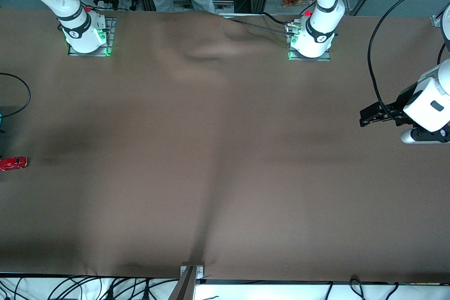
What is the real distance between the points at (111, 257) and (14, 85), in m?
0.87
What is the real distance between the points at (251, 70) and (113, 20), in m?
0.70
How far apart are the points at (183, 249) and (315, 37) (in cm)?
101.6
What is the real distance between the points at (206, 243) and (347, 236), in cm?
51.7
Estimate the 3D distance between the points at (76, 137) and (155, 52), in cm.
51.5
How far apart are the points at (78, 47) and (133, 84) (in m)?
0.31
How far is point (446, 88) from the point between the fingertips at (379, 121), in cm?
22.5
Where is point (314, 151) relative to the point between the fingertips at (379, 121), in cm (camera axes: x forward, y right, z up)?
42.5, 2.3, -7.6
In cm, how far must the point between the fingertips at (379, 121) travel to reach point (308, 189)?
43.6
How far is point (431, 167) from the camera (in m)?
1.08
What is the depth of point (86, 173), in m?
1.07
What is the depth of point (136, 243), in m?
0.99
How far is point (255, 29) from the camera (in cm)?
129.0
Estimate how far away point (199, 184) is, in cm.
105.9
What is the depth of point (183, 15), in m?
1.31
